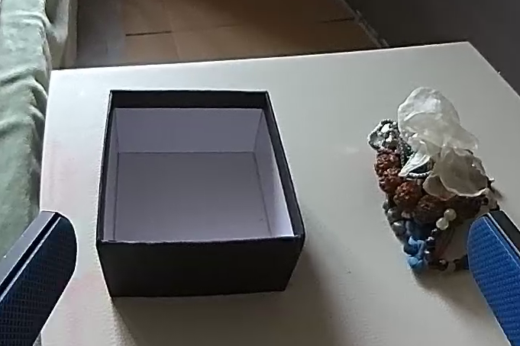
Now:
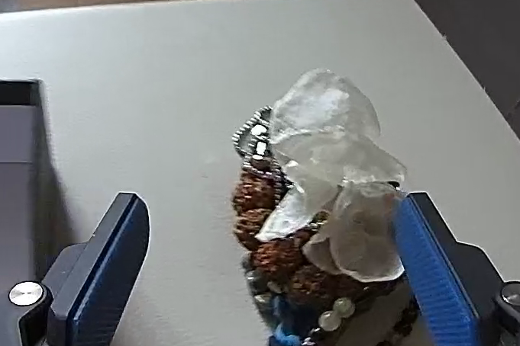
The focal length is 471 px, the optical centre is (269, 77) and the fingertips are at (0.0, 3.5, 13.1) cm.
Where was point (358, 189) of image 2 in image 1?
[452, 149]
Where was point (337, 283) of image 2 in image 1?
[445, 204]
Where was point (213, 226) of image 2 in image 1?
[362, 187]
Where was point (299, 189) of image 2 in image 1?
[419, 149]
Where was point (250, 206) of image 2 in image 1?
[387, 167]
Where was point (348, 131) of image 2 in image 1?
[444, 118]
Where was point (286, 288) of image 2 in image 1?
[413, 213]
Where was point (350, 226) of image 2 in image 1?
[449, 171]
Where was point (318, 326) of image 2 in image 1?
[436, 228]
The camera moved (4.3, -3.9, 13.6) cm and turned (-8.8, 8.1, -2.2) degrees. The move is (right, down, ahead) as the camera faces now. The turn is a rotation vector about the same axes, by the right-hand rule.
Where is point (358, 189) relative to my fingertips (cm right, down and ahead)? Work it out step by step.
Match in image 1: (452, 149)
Lens distortion: significant, but it mostly cancels in the depth
With the camera's turn undone = (452, 149) rotated by (8.8, -8.1, 2.2) degrees = (376, 80)
Disparity in y = 80 − 189 = -109 px
Pixels from centre = 80 − 77 = 3 px
Depth = (focal length × move down − pixels from centre × move ahead) / disparity = (471 × (-3.9) − 3 × 13.6) / (-109) = (-1836.9 − 40.8) / (-109) = -1877.7 / (-109) = 17.2 cm
Right of the camera ≈ 3.4 cm
Down from the camera ≈ 4.2 cm
From the fingertips = (right, down, depth) − fingertips = (3.4, 4.2, 17.2) − (0.0, 3.5, 13.1) = (3.4, 0.7, 4.1) cm
If I closed now, would that point be between the fingertips? no
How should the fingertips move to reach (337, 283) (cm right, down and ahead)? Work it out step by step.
Match in image 1: (445, 204)
Lens distortion: significant, but it mostly cancels in the depth
With the camera's turn undone = (445, 204) rotated by (8.8, -8.1, 2.2) degrees = (365, 130)
Disparity in y = 130 − 283 = -153 px
Pixels from centre = 130 − 77 = 53 px
Depth = (focal length × move down − pixels from centre × move ahead) / disparity = (471 × (-3.9) − 53 × 13.6) / (-153) = (-1836.9 − 720.8) / (-153) = -2557.7 / (-153) = 16.7 cm
Right of the camera ≈ 2.6 cm
Down from the camera ≈ 7.9 cm
From the fingertips = (right, down, depth) − fingertips = (2.6, 7.9, 16.7) − (0.0, 3.5, 13.1) = (2.6, 4.4, 3.6) cm
If I closed now, would that point be between the fingertips? no
